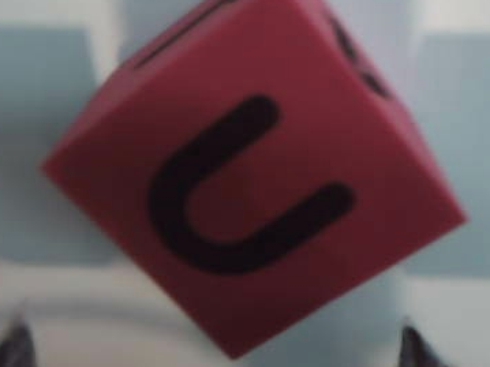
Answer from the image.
1. how far the red block from gripper fingers
29mm
